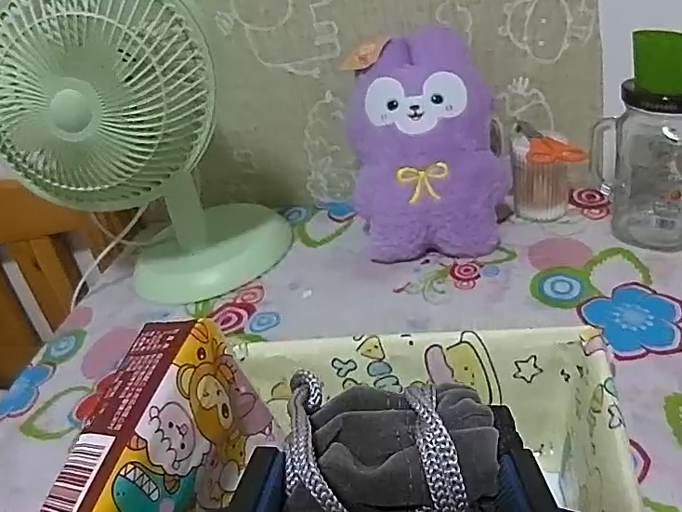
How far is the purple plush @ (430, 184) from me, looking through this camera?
Approx. 46.8 cm
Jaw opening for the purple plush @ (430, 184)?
Approx. 11.9 cm
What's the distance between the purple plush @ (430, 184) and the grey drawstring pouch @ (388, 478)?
Approx. 38.4 cm
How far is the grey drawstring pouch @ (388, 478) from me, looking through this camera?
Approx. 11.3 cm
